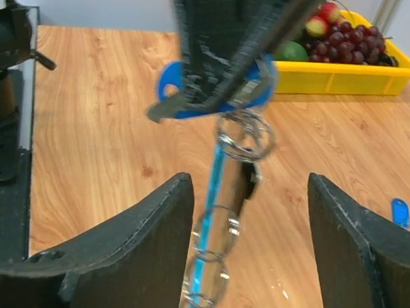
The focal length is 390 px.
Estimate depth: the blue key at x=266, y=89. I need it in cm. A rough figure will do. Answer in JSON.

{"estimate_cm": 13}

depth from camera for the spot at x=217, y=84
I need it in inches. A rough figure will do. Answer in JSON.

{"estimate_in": 5}

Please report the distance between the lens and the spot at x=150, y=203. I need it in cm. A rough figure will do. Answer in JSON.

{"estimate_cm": 12}

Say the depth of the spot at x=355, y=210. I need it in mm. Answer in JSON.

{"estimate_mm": 100}

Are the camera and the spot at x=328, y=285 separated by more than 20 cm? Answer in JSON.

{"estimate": false}

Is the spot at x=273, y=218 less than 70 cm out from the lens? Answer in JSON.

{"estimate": true}

